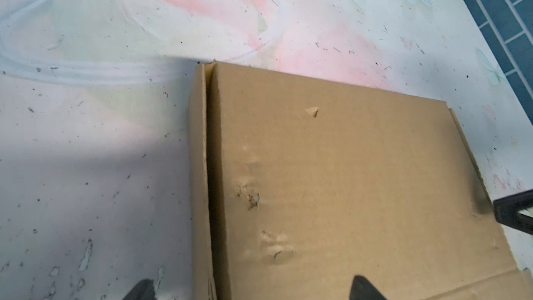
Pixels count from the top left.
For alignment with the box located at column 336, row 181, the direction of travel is right.
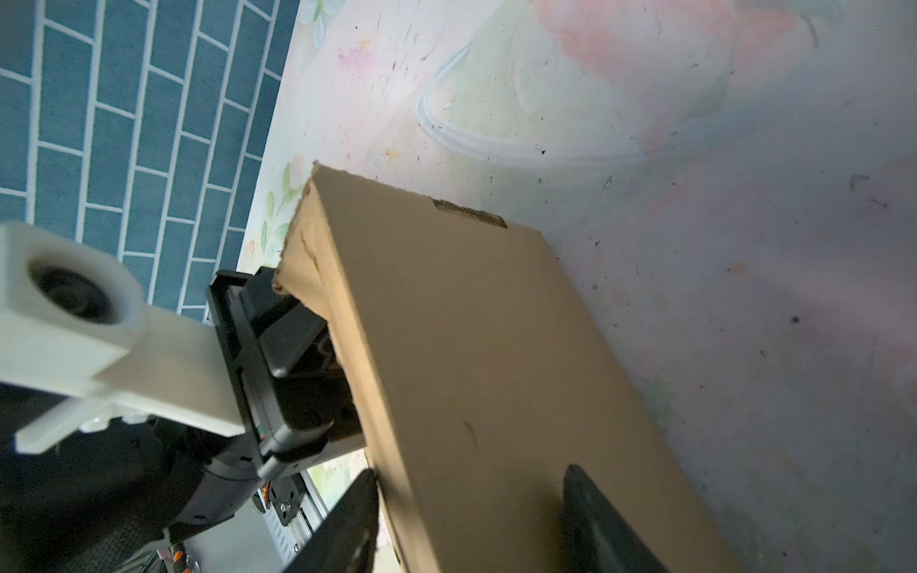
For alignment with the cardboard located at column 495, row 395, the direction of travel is right.
